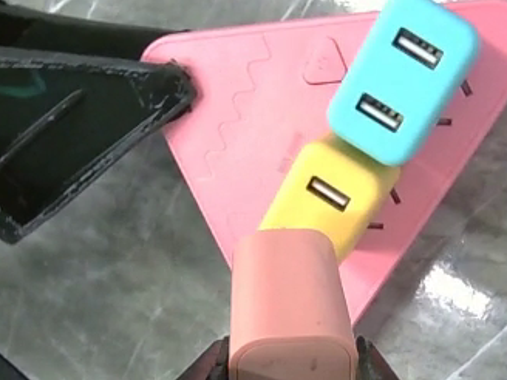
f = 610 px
The breadth of the teal plug @ (405, 73) is about 1.0 in.
Of the yellow plug @ (339, 192) and the peach-pink plug @ (292, 354), the one nearer the lens is the peach-pink plug.
A straight line from the teal plug @ (405, 73) to the peach-pink plug @ (292, 354) would be 3.0 in long.
From one end to the other, the teal plug @ (405, 73) is roughly 1.6 in.
